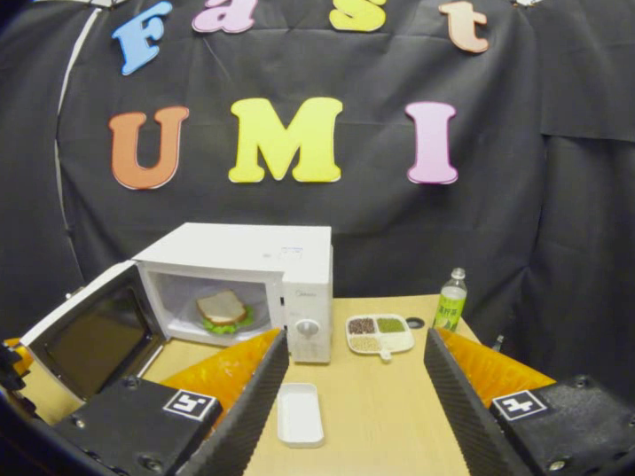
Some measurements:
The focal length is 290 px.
How far off is the spot at pixel column 259, row 212 from whoever took this picture?
89.6cm
Quick check: how far is the spot at pixel column 228, row 236 from the spot at pixel column 362, row 357?
46.1cm
Please verify whether the lens is less than 17cm from the spot at pixel column 184, row 386.
yes
Can you tell me whether the spot at pixel column 362, row 357 or the spot at pixel column 464, row 243 is closer to the camera?
the spot at pixel column 362, row 357
depth of the spot at pixel column 574, row 199
64.1cm
How far is the spot at pixel column 228, row 236 from where the picture was taken?
69.3cm
Depth estimate for the spot at pixel column 489, row 121, please.
75.4cm
